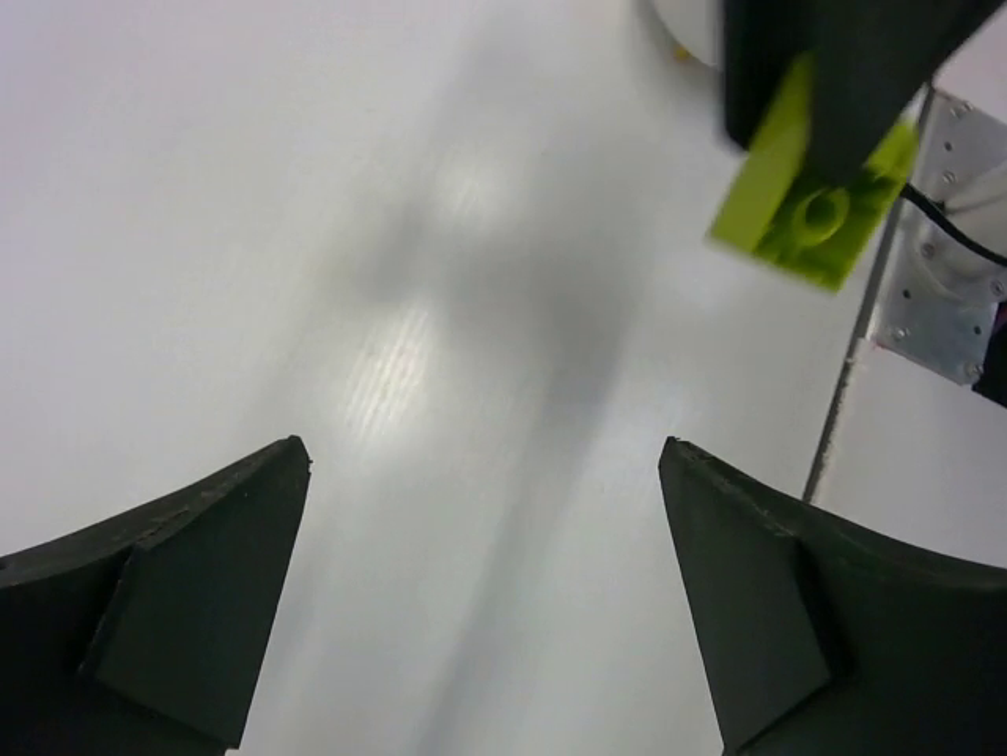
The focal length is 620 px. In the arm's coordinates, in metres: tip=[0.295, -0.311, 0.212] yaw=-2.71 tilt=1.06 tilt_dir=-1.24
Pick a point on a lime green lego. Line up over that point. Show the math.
Lime green lego: pixel (781, 216)
Spot straight below the gripper: (437, 477)
Offset right in the picture: about 0.071 m
Offset up in the picture: about 0.056 m
Picture right, in the arm's axes = (cos(yaw), sin(yaw)) = (cos(-2.71), sin(-2.71)) = (-0.908, -0.418)
Picture up, in the arm's axes = (-sin(yaw), cos(yaw)) = (0.418, -0.908)
Move = offset right * picture right + offset up * picture up = 0.071 * (-0.908, -0.418) + 0.056 * (0.418, -0.908) = (-0.041, -0.081) m
Goal = tip + move = (0.295, -0.311) + (-0.041, -0.081) = (0.254, -0.392) m
Length of the move = sqrt((-0.041)^2 + (-0.081)^2) = 0.091 m
Lined up already (within 0.02 m)? 0.091 >= 0.02, so no
